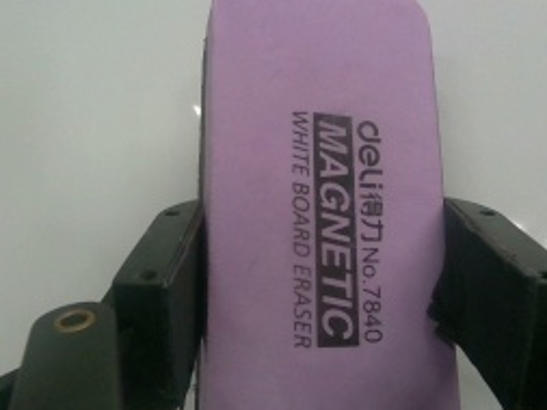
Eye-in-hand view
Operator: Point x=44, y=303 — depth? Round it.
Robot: 6 inches
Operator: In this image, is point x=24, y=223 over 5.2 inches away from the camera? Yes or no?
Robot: yes
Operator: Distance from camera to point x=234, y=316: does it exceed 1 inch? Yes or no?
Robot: yes
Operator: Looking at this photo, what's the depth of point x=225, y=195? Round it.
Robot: 3 inches
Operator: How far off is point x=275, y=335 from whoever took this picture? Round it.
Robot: 3 inches
